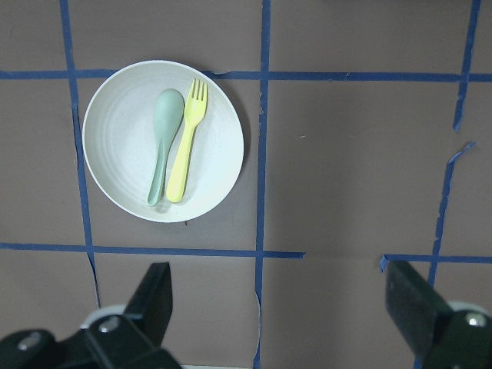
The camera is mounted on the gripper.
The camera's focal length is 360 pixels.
The real width of the plate is roughly 20 centimeters.
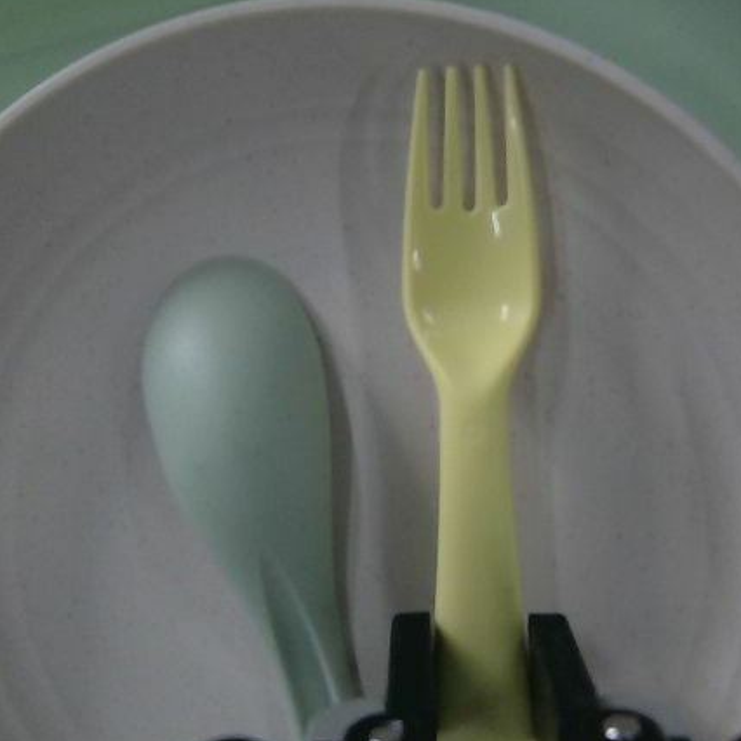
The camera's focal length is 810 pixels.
The real width of the spoon is roughly 3 centimeters.
